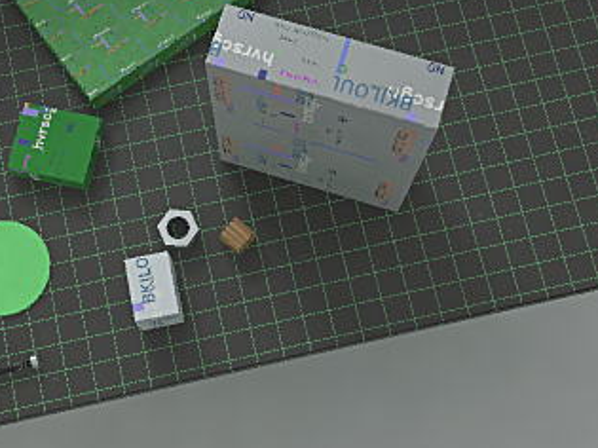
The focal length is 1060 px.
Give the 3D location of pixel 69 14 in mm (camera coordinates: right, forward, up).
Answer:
(-256, 1163, 234)

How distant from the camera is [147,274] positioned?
3.498ft

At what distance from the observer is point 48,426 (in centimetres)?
192.3

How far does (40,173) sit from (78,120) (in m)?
0.071

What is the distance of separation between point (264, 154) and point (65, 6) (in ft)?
0.957

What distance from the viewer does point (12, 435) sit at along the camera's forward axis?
191.8 centimetres

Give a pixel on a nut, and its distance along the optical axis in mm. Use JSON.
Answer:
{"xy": [169, 221], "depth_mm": 1131}

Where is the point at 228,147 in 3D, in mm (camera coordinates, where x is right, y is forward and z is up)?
(-74, 1106, 81)

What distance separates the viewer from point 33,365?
1.095 meters

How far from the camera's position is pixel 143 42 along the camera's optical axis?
115.8cm

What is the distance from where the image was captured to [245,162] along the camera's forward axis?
1143 millimetres

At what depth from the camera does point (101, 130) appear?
115.5cm

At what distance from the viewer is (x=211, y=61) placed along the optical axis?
0.884 meters

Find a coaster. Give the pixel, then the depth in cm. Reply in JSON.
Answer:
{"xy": [2, 268], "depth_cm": 112.7}

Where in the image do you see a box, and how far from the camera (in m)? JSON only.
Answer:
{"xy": [323, 107], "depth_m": 0.904}
